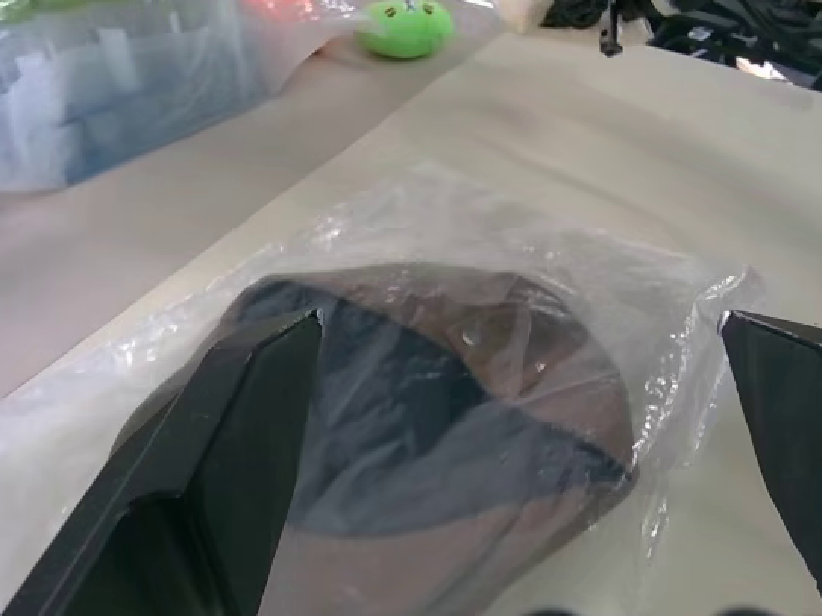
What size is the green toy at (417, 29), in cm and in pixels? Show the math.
Physical size ≈ 9.2 cm
Opposite edges: (361, 29), (454, 29)
Apparent size = 454 − 361 = 93 px
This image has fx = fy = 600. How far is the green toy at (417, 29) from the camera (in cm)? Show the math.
Depth = focal length × physical size / apparent size = 600 × 9.2 / 93 = 59.4 cm
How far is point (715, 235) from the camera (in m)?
0.417
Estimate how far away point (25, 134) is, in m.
0.339
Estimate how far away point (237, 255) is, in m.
0.348
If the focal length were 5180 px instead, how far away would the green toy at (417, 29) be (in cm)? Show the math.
Depth = focal length × physical size / apparent size = 5180 × 9.2 / 93 = 512.4 cm
